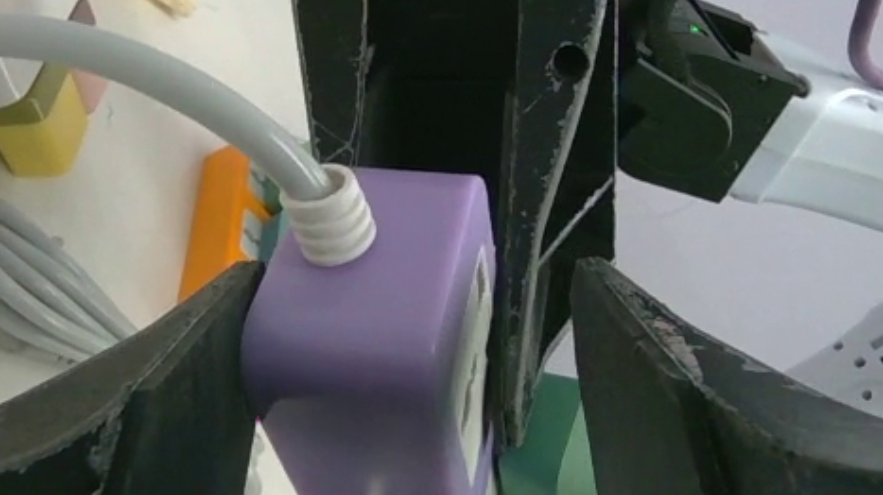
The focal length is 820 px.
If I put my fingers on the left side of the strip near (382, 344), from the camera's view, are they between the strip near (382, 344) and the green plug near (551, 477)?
no
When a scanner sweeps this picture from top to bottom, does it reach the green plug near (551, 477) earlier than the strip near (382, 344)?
no
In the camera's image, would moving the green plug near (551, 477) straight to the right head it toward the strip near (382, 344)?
no
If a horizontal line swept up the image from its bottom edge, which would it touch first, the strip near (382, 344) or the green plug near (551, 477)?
the green plug
